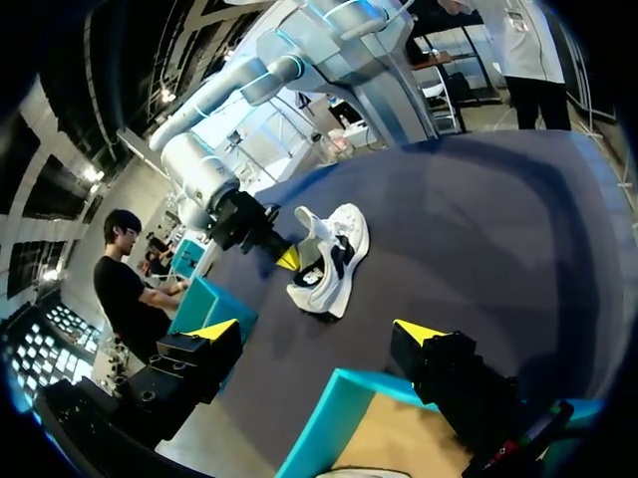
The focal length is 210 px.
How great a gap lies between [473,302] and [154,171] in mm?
8319

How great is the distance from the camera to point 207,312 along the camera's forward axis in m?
0.796

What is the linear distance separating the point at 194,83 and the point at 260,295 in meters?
6.012

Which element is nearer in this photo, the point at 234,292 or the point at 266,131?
the point at 234,292

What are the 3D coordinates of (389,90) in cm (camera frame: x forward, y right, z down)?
(68.1, 30.6, -65.3)

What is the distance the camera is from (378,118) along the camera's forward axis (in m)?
0.832

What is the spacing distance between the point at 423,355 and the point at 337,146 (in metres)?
2.671

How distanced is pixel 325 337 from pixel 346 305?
0.266 ft

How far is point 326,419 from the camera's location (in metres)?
0.197

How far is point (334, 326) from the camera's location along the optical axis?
41.5 centimetres

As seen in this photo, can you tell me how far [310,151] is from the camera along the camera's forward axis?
134.00 inches

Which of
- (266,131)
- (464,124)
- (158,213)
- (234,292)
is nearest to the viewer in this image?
(234,292)

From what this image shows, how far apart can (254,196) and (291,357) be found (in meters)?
1.065

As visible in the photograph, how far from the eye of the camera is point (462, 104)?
1579 millimetres

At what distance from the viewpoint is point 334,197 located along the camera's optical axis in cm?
68.5

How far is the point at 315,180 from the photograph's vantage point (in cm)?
84.6

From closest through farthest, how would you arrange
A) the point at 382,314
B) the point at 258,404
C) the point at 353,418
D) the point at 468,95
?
the point at 353,418
the point at 382,314
the point at 258,404
the point at 468,95

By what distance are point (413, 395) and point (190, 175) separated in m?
0.467

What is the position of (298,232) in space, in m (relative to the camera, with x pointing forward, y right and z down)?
(0.701, -0.062, -0.038)

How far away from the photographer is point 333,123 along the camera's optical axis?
2815 mm

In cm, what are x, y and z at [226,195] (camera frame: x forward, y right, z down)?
(35.9, -16.7, -8.9)

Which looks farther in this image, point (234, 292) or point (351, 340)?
point (234, 292)

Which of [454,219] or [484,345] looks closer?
[484,345]
